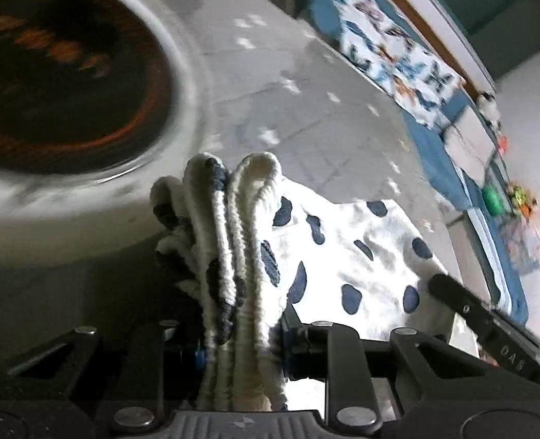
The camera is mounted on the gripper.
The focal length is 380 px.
**Which is nearest the camera out of point (405, 102) and point (30, 327)?**
point (30, 327)

**how far apart point (160, 163) and point (491, 120)
[feet]**
10.7

**What's the depth of point (123, 26) in this frame (feet)?**
0.9

**Would point (504, 136) be farther from the viewpoint than point (430, 120)?**
yes

**Which is farther out, point (491, 120) or point (160, 163)?**
point (491, 120)

